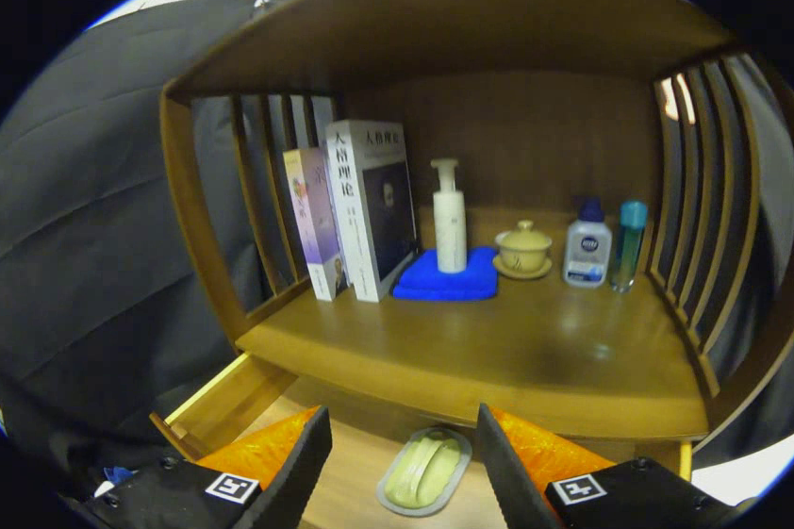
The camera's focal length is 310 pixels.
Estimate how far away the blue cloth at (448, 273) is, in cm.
41.4
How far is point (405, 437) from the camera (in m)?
0.310
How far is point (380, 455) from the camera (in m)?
0.289
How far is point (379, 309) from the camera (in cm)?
38.5
